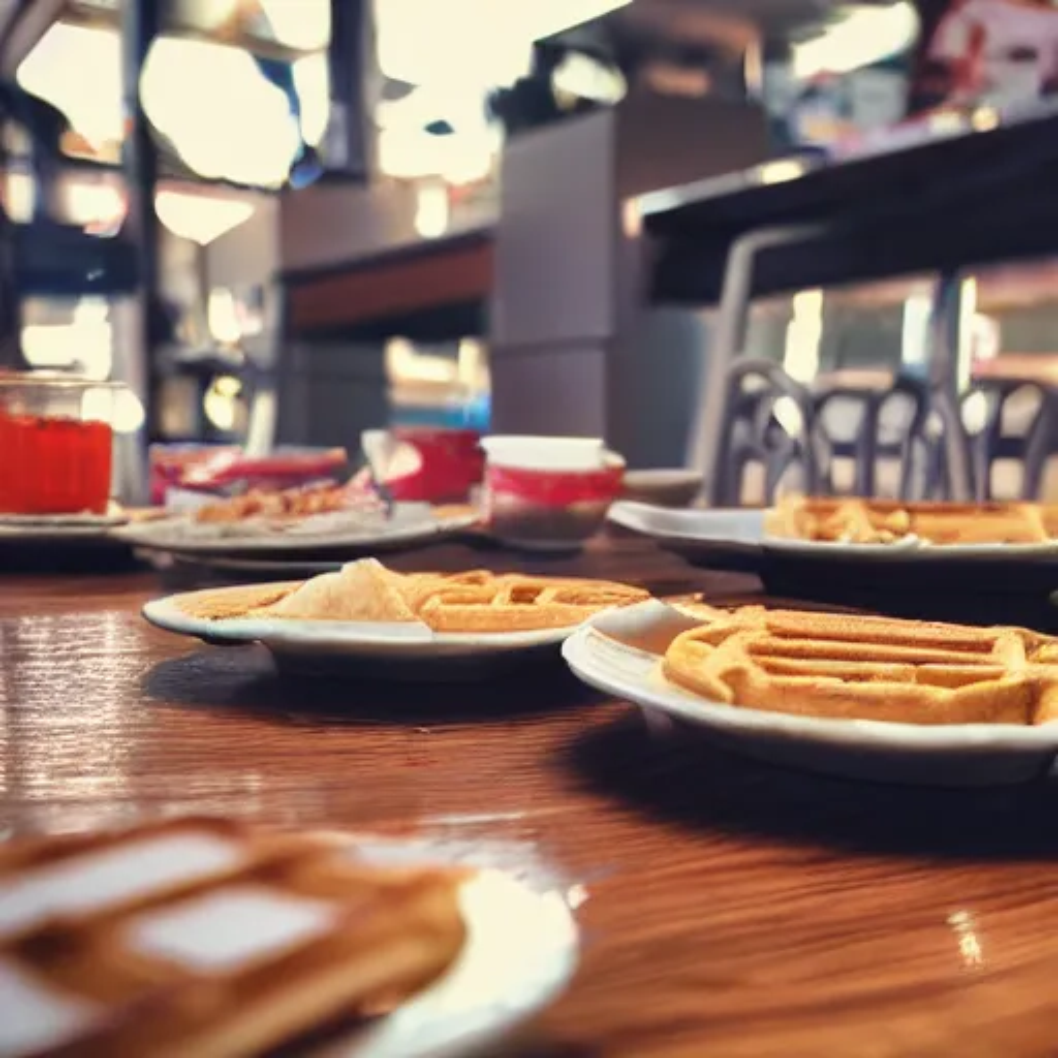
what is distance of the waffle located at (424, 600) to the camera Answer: 85.2 centimetres
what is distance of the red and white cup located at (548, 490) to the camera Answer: 123.4 centimetres
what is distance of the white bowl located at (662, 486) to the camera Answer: 138.9 centimetres
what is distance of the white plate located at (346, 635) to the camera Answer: 81.5 centimetres
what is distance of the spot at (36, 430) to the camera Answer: 125.8 centimetres
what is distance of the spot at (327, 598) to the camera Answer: 83.7 centimetres
